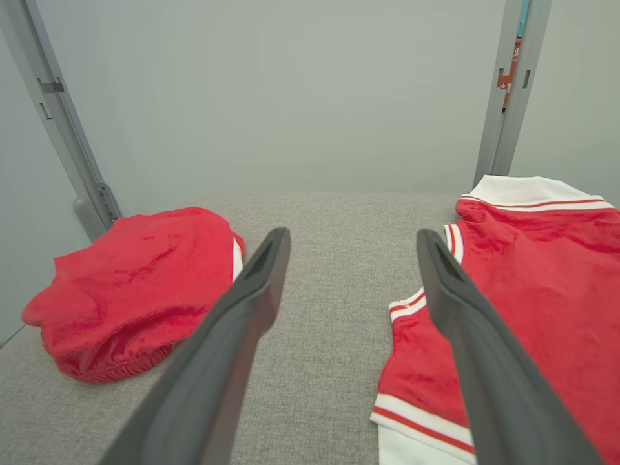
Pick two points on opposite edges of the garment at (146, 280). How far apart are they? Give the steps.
Actual size ≈ 16.3 cm
Endpoints: (49, 353), (226, 222)
Size in the image = √((226 − 49)² + (353 − 222)²) = 220 px
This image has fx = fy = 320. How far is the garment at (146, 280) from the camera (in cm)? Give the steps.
Distance from the camera = focal length × actual size ÷ size in the image = 320 × 16.3 ÷ 220 = 23.7 cm
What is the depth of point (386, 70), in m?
0.62
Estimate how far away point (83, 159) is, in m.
0.77
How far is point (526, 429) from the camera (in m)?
0.05
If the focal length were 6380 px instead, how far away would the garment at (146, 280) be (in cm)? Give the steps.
Distance from the camera = focal length × actual size ÷ size in the image = 6380 × 16.3 ÷ 220 = 472.7 cm
